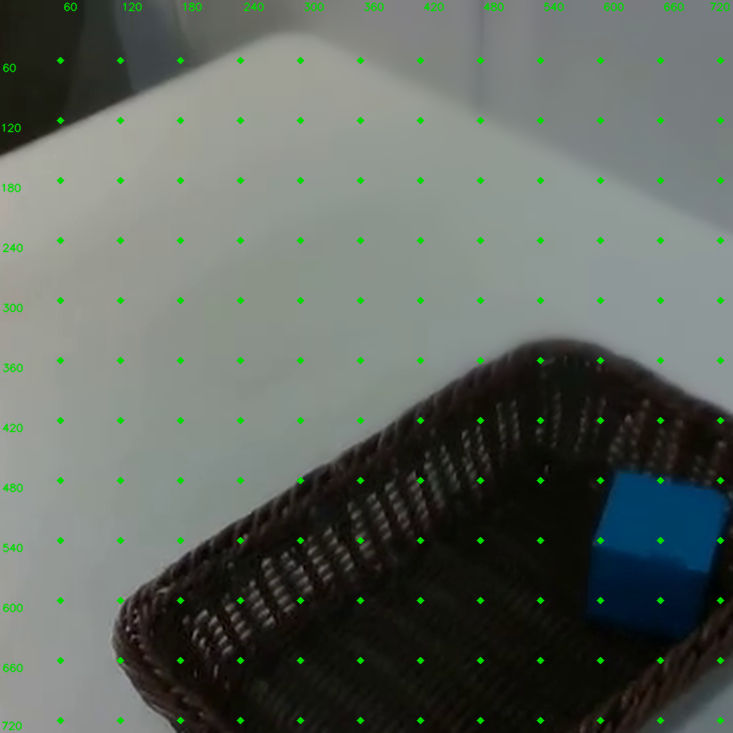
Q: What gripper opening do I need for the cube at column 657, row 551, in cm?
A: 5.2
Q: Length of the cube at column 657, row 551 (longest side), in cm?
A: 7.3
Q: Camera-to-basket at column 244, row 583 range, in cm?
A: 55.9
